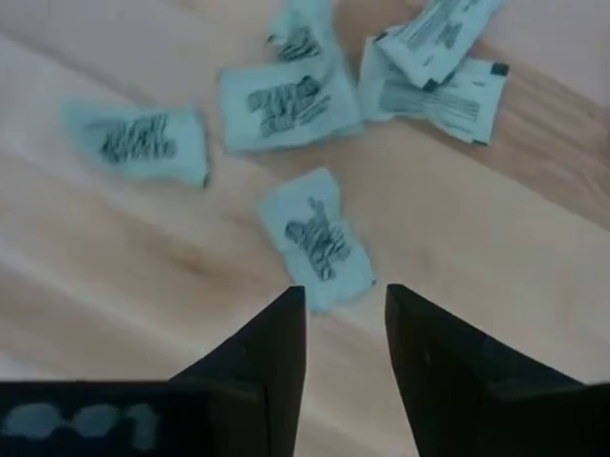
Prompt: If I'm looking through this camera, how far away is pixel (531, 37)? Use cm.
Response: 17.9 cm

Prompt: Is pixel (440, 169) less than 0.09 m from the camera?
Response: No

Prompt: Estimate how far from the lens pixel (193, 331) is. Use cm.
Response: 18.4 cm

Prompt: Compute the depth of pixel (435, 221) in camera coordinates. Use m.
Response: 0.182 m

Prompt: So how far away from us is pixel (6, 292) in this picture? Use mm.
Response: 184 mm

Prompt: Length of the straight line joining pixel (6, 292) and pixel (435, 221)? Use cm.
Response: 19.4 cm

